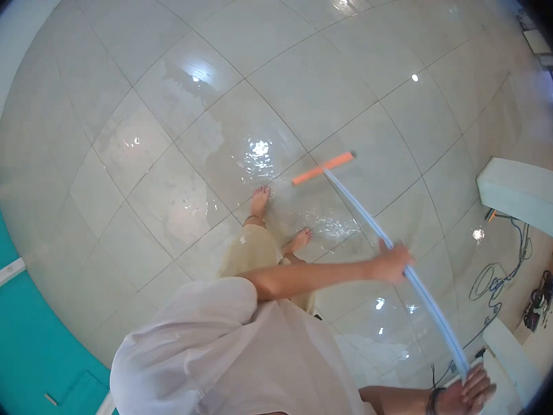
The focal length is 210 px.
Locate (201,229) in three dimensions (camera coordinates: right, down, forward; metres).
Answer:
(-0.485, 0.141, 1.317)

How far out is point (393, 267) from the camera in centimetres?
37.9

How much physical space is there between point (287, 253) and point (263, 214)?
0.275 metres

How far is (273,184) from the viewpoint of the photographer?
1.247 m

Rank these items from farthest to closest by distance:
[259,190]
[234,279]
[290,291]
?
[259,190]
[290,291]
[234,279]

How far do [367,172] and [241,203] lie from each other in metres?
0.808

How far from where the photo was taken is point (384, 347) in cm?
165.1

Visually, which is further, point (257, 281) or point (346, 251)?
point (346, 251)

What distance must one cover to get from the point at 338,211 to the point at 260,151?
604 mm

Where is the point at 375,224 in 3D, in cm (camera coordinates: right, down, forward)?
(26.6, 4.5, 52.7)

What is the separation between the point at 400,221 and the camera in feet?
4.279

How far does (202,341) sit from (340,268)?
0.271m

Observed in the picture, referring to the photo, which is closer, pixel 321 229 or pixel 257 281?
pixel 257 281

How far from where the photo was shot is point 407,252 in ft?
1.285

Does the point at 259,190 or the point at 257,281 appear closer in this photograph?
the point at 257,281

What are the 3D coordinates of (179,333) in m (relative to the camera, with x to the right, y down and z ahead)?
(-0.097, 0.129, 0.173)

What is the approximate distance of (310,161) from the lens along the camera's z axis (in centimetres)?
121.1

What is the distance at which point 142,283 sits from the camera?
1391 mm

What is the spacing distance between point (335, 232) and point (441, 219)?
875 millimetres

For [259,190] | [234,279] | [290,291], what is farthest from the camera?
[259,190]

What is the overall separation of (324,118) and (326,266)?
979mm

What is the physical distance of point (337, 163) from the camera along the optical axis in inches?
45.99

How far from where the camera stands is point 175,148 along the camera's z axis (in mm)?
1194
